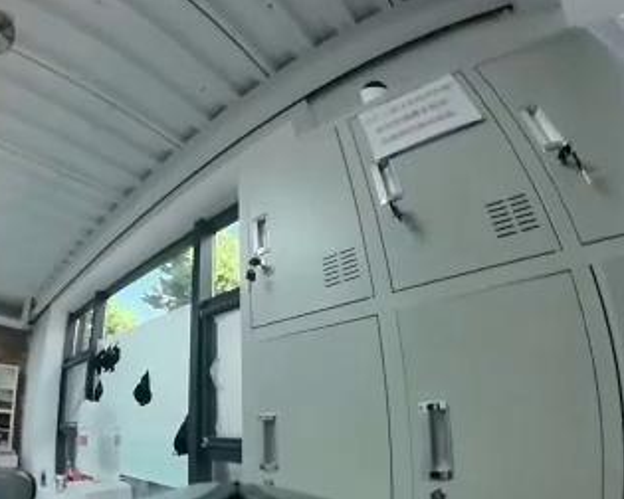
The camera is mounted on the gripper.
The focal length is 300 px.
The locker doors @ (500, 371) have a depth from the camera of 0.37 m.
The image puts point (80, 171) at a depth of 1.80 m.
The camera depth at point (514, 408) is 0.34 m.
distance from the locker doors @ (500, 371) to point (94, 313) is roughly 3.41 m
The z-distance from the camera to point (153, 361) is 1.87 m.
